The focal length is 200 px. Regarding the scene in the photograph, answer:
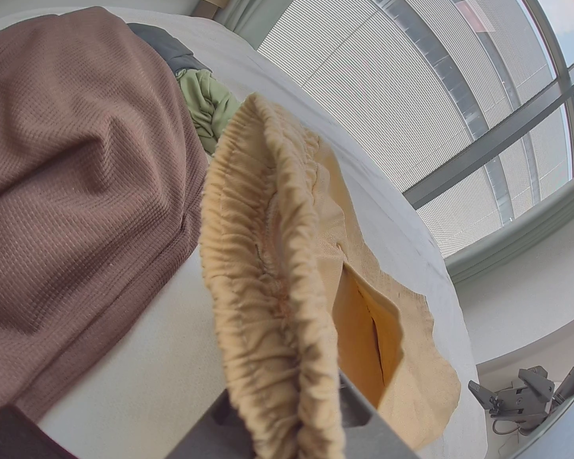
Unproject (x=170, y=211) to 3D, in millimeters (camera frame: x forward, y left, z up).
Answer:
(126, 78, 13)

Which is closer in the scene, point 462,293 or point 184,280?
point 184,280

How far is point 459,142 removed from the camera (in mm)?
1058

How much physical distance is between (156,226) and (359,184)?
501 mm

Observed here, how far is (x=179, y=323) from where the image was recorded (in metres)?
0.111

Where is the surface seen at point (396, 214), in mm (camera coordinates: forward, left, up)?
(674, -388, 56)

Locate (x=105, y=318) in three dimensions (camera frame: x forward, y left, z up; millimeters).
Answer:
(77, 94, -44)

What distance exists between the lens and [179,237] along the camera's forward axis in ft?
0.430

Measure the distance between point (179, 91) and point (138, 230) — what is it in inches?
6.20

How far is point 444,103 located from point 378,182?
823 mm

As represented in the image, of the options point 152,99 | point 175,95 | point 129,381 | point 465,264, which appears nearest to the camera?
point 129,381

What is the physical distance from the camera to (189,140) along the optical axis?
168mm

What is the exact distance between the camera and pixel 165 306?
110 mm

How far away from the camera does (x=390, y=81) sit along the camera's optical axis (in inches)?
36.05

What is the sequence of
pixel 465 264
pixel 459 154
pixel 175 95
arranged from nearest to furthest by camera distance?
pixel 175 95
pixel 459 154
pixel 465 264

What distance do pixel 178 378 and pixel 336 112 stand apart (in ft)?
4.230

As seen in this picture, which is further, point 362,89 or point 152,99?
point 362,89

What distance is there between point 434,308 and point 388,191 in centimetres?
50.1

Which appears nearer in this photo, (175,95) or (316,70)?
(175,95)

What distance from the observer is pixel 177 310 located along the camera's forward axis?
114 millimetres

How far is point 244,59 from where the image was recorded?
0.515 metres

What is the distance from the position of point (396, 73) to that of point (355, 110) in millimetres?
317

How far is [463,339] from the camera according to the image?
0.624 meters
